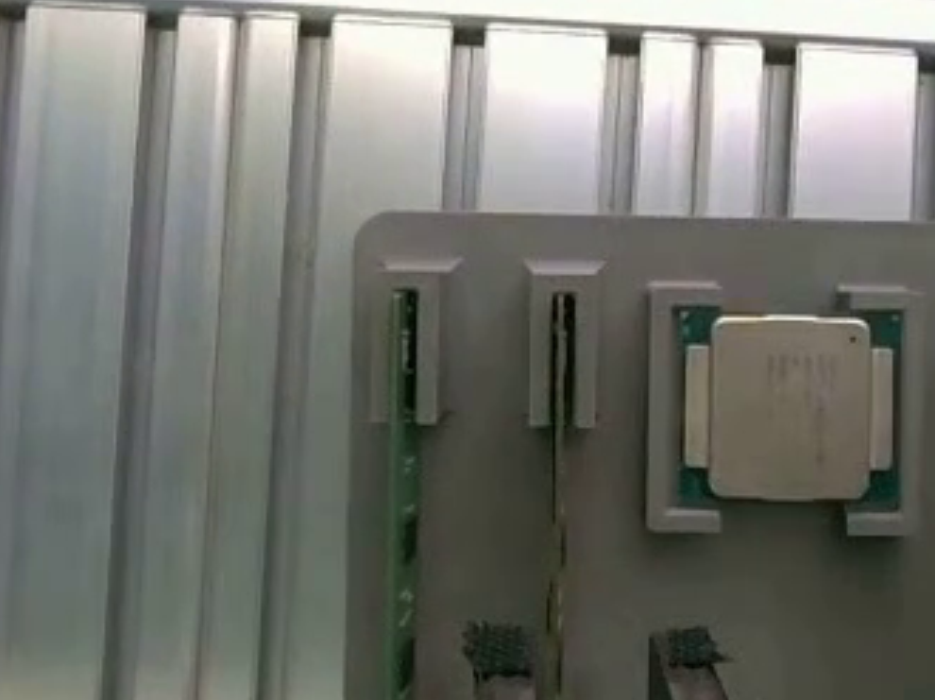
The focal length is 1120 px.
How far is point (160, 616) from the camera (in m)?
0.282
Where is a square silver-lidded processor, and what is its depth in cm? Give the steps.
Pixel: (789, 372)
Endpoints: (790, 315), (790, 500)
Size in pixels = 500 − 315 = 185 px
Actual size ≈ 4.3 cm
Depth = focal length × actual size ÷ size in pixels = 1120 × 4.3 ÷ 185 = 26.0 cm
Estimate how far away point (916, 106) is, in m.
0.289
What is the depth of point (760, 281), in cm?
27.7
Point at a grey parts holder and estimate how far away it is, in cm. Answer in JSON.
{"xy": [859, 627], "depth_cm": 27.4}
